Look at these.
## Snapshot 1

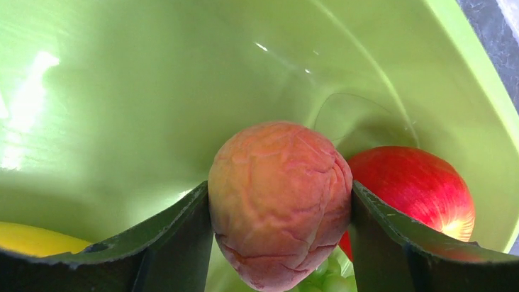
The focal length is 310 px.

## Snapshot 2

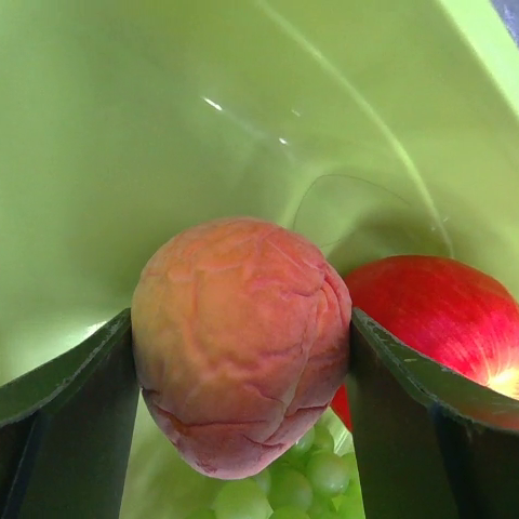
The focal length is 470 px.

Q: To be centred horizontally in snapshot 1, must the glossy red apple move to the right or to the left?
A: left
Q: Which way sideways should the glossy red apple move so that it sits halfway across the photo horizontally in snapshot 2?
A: left
